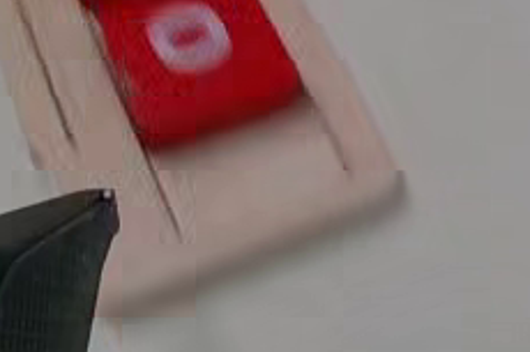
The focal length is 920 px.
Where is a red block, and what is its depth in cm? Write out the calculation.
Position in the image: (201, 65)
Edge pixels: (116, 79), (273, 26)
Size in pixels = sqrt((273 - 116)**2 + (79 - 26)**2) = 166 px
Actual size ~ 3.3 cm
Distance = focal length * actual size / size in pixels = 920 * 3.3 / 166 = 18.3 cm
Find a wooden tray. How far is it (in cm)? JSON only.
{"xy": [254, 189], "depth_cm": 17.2}
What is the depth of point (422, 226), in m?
0.173
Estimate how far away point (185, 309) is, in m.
0.161
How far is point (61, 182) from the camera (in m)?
0.171
